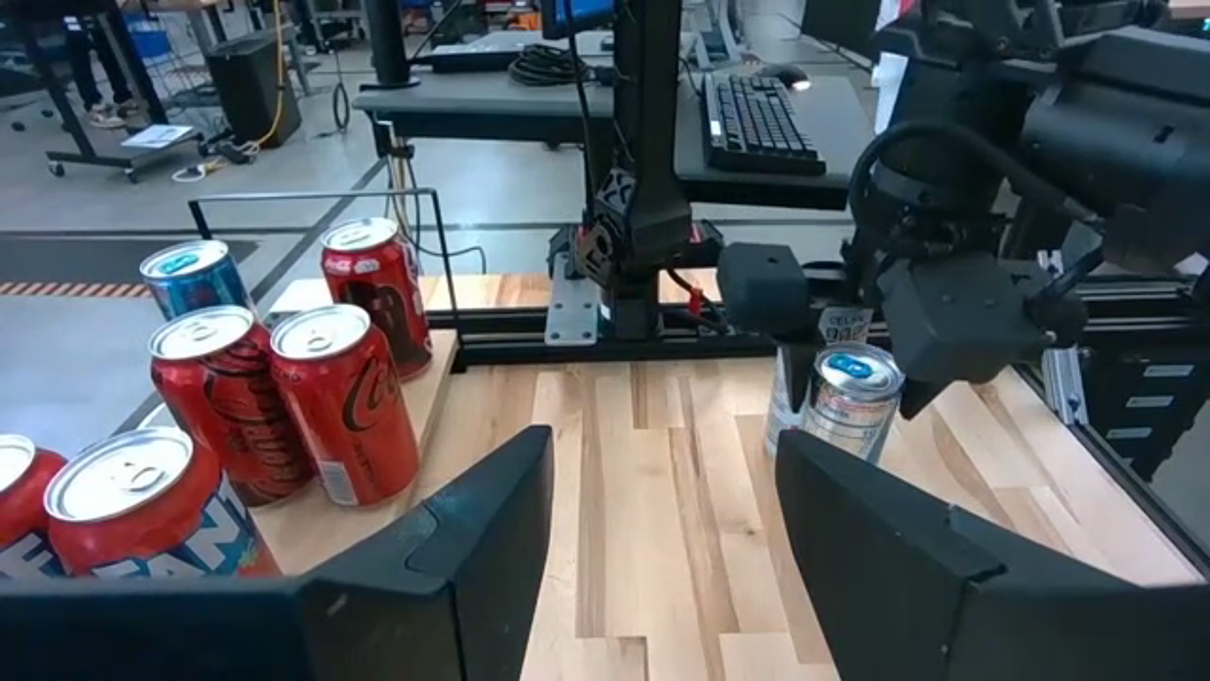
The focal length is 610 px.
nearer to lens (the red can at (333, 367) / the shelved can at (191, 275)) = The red can.
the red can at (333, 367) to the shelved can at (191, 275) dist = 14 cm.
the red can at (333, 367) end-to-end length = 13 cm.
